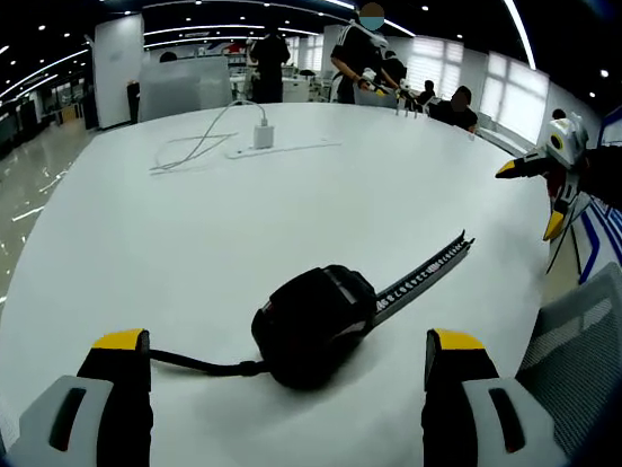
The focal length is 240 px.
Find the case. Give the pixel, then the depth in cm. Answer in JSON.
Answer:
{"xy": [313, 324], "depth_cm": 12.0}

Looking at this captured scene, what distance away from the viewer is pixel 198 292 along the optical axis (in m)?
0.214

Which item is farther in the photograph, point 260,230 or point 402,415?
point 260,230

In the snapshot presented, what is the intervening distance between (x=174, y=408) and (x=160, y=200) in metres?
0.310

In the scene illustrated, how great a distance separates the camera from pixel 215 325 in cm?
19.1

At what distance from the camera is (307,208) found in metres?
0.353

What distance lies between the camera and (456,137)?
1.098 metres

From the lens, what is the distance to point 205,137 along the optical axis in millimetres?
573

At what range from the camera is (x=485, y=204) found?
45.8cm

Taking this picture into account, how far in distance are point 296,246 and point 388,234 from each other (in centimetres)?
13.3

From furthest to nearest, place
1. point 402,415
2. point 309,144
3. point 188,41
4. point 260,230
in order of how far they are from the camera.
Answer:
point 188,41, point 309,144, point 260,230, point 402,415

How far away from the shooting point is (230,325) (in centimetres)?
19.4

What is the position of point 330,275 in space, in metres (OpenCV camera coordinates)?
(0.012, 0.025, 0.138)

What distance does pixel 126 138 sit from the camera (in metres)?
0.580

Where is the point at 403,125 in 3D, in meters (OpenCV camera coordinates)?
(0.451, -0.506, 0.997)

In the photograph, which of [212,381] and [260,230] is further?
[260,230]

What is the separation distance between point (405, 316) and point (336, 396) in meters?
0.112

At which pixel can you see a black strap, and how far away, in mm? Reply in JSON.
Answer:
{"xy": [194, 366], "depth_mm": 143}

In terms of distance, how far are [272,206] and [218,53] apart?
6.689 m
